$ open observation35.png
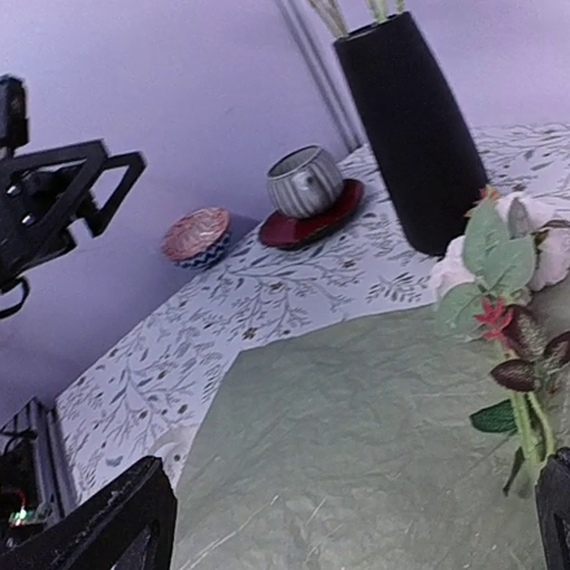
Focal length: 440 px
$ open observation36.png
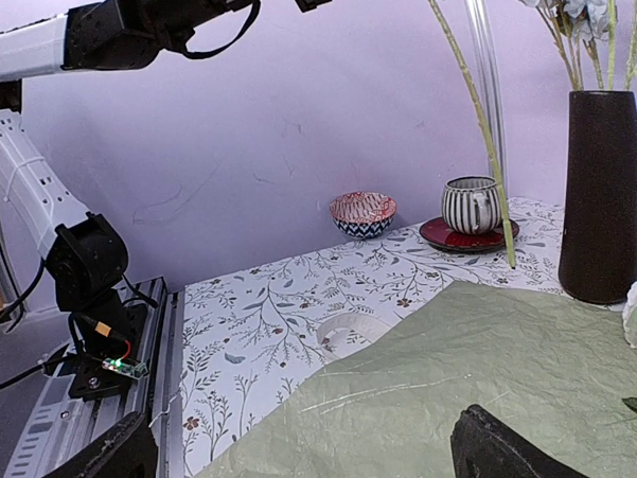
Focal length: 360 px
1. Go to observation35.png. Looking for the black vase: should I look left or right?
Right.
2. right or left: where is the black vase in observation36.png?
Right.
